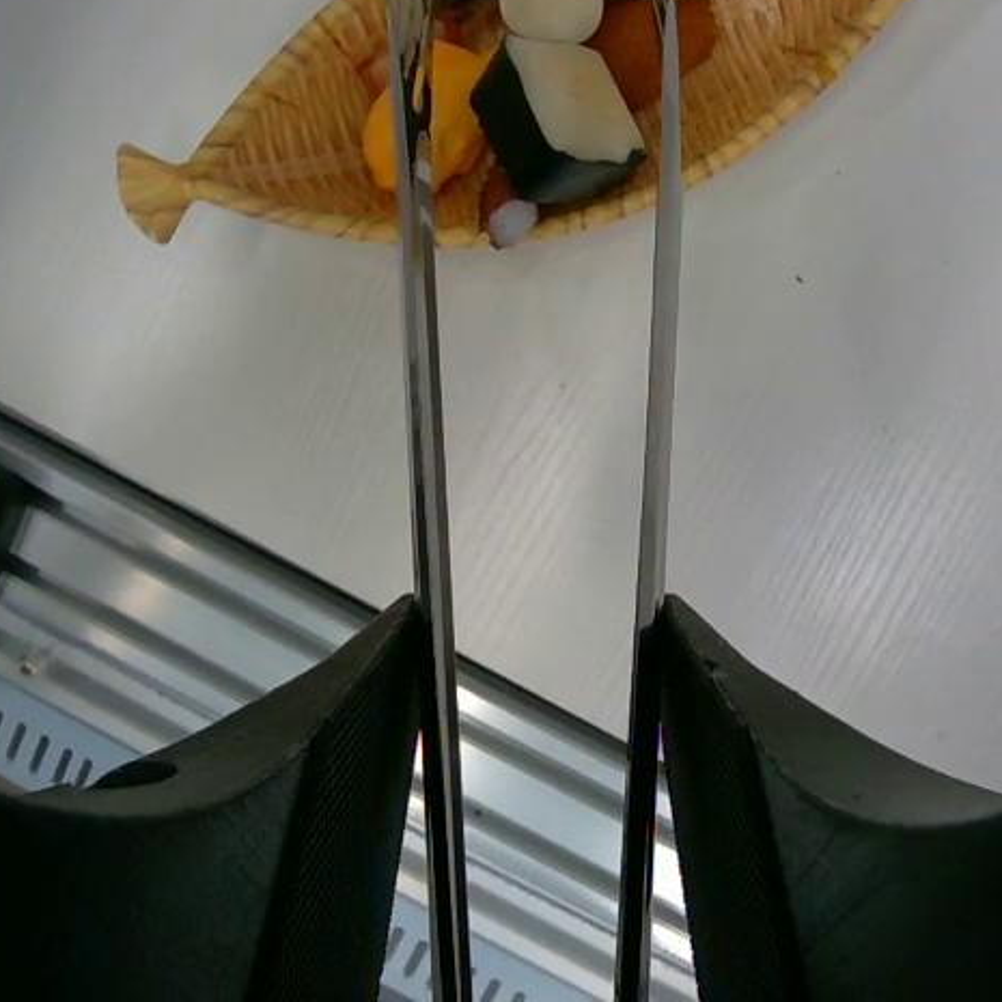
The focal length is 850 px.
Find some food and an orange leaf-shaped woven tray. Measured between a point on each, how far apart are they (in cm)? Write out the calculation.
Food: at (554, 119), depth: about 23.3 cm
Orange leaf-shaped woven tray: at (279, 160), depth: about 27.6 cm
Gap in the image plane: about 9.1 cm
Depth gap = 27.6 - 23.3 = 4.3 cm
Total distance = sqrt(gap in the image plane^2 + depth gap^2) = sqrt(9.1^2 + 4.3^2) = 10.1 cm
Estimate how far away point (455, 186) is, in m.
0.282
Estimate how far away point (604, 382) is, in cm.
30.2
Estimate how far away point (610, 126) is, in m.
0.246
